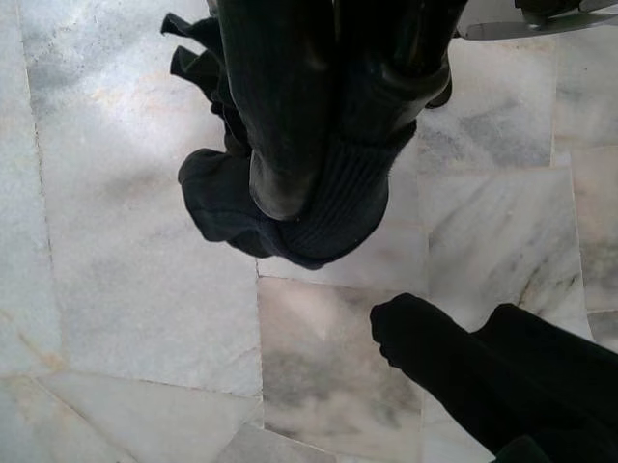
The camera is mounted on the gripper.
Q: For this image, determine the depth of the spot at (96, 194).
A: 58.0 cm.
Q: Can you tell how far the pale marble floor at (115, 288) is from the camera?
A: 60.3 cm.
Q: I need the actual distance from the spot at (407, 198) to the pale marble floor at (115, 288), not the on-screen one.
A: 48.9 cm.
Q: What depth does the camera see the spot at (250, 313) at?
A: 63.8 cm.
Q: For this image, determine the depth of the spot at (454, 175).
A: 65.7 cm.
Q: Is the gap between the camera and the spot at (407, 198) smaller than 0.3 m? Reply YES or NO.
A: NO.
